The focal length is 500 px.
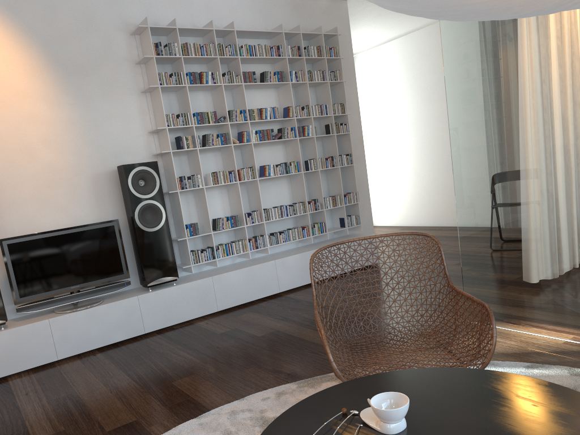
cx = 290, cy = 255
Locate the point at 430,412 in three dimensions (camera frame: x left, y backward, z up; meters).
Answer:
(-0.35, -1.23, -0.39)

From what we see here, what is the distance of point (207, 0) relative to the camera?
444 cm

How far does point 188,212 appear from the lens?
4449 mm

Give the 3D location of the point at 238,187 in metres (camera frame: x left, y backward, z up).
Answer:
(0.46, -4.47, 0.61)

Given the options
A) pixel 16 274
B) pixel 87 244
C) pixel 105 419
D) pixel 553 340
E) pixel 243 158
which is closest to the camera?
pixel 105 419

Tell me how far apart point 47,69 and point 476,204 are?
3.21 metres

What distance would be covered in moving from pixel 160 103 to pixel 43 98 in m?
0.85

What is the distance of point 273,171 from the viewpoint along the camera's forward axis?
4703 millimetres

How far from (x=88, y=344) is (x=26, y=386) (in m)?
0.55

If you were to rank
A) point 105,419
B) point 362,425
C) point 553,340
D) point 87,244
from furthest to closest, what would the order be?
point 87,244
point 553,340
point 105,419
point 362,425

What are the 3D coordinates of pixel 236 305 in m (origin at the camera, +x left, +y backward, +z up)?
(0.47, -4.37, -0.44)

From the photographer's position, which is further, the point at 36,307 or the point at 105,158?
the point at 105,158

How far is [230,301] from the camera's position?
170 inches

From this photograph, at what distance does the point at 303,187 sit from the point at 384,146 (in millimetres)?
3447

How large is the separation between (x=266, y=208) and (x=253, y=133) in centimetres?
69

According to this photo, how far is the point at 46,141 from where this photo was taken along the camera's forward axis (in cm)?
377

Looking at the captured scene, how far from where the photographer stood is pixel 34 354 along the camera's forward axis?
3.48m

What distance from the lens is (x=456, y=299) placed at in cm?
239

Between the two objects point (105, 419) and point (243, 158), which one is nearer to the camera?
point (105, 419)

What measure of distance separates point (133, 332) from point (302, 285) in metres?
1.69

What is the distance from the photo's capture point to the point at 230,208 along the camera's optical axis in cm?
468

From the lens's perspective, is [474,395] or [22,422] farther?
[22,422]

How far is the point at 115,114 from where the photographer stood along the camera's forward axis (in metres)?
4.05
